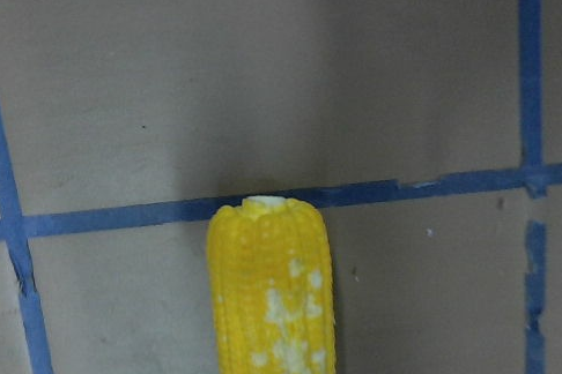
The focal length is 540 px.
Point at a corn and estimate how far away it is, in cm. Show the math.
Pixel: (267, 245)
Edges: (217, 348), (333, 343)
Apparent size = sqrt((333 - 217)^2 + (348 - 343)^2) = 116 px
True size: about 4.8 cm
Distance = focal length * true size / apparent size = 540 * 4.8 / 116 = 22.3 cm
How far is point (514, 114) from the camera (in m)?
0.244
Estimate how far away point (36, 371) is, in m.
0.272
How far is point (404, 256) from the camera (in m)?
0.259
